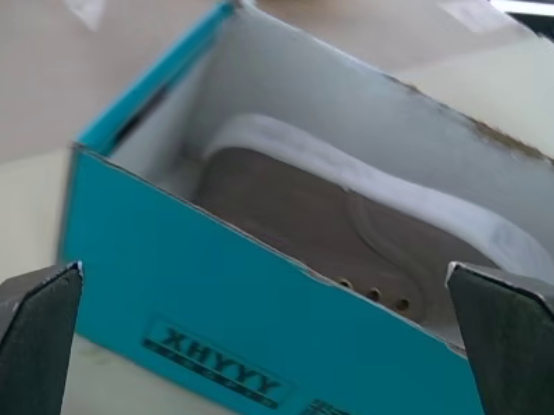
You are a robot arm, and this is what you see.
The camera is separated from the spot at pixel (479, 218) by 25cm.
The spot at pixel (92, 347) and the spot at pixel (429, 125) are 19cm apart.
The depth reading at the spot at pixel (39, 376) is 7cm.
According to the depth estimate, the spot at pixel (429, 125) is 27cm from the camera.
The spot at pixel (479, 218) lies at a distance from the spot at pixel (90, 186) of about 17cm.
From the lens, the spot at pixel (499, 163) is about 27cm away.
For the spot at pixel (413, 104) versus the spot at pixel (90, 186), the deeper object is the spot at pixel (413, 104).
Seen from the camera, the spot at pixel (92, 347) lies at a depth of 19cm.
